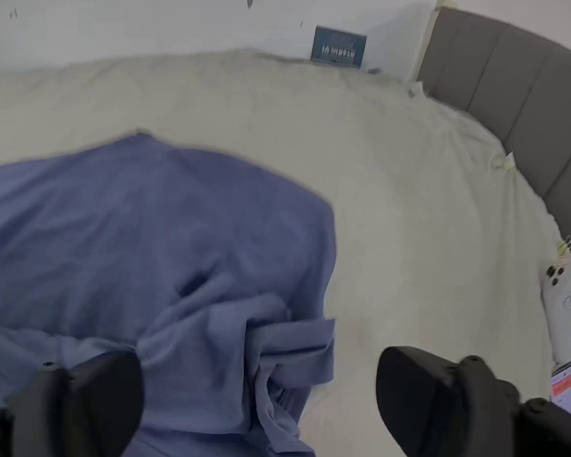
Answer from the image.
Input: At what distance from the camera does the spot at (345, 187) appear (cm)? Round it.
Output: The camera is 31 centimetres from the spot at (345, 187).
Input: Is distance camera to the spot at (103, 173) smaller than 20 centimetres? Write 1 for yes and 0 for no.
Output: 0
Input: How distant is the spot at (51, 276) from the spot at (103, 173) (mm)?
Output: I'd say 127 millimetres.
